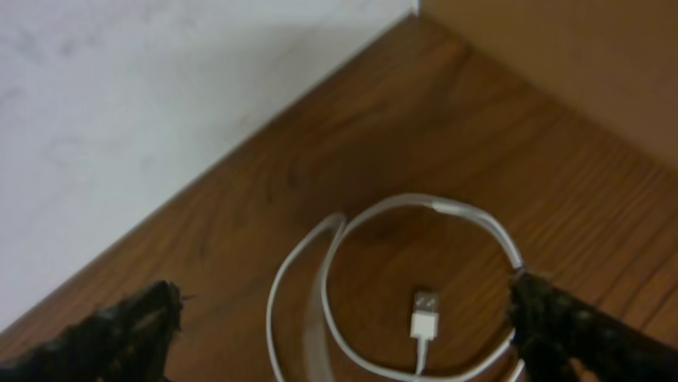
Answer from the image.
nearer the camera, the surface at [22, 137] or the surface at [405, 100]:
the surface at [22, 137]
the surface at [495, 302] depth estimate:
21 cm
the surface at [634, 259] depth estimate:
20 cm
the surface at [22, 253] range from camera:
23 cm
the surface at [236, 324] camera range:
24 cm
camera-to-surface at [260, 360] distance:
22 cm
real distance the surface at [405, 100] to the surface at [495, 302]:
16 cm
